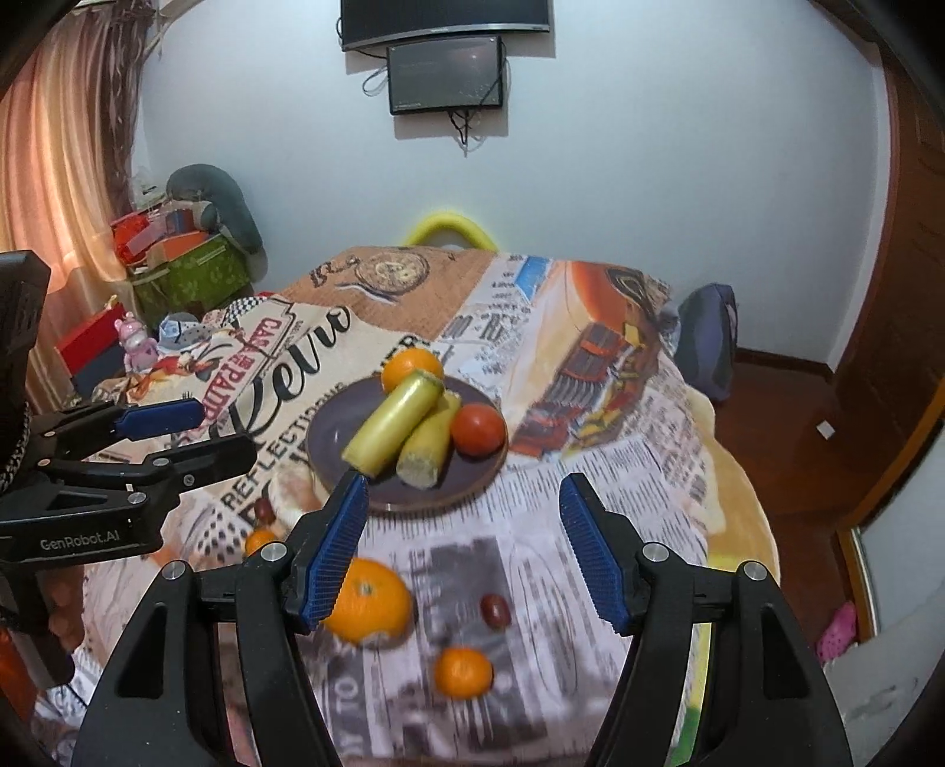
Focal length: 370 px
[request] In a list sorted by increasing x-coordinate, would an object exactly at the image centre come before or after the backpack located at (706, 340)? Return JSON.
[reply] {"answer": "before"}
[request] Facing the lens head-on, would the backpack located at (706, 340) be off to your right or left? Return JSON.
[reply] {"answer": "left"}
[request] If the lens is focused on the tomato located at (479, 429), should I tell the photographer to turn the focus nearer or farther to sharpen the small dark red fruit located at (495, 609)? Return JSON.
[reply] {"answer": "nearer"}
